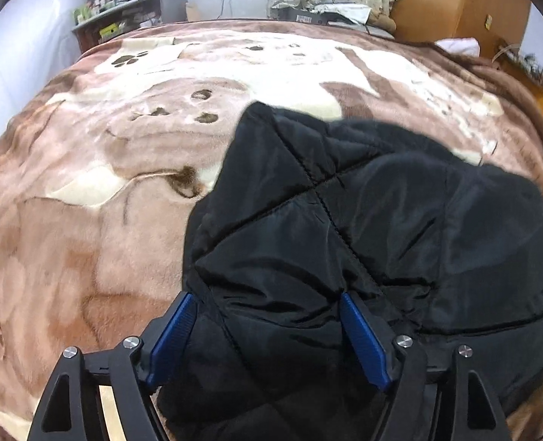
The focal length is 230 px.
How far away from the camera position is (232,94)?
31.7 cm

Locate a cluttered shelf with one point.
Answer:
[127, 9]

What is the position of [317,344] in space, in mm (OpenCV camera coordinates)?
(24, 63, 106)

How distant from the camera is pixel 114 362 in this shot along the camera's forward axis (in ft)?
0.173

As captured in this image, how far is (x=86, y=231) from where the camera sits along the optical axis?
18.0 centimetres

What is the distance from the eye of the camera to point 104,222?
18.9 cm

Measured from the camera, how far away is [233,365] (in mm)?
105

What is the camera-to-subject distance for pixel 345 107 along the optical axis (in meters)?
0.309

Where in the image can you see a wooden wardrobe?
[461, 1]

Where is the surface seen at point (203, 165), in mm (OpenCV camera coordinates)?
(-71, -59, 235)

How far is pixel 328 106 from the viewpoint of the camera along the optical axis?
309mm

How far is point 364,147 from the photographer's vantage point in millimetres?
137

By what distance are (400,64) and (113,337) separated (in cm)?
88.8

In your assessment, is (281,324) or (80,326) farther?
(80,326)

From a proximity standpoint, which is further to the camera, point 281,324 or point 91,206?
point 91,206

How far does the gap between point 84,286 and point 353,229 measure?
0.739ft

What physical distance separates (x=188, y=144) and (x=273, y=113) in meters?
0.139

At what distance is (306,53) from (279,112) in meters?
0.478

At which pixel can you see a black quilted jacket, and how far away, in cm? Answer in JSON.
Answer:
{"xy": [384, 224], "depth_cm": 12.5}
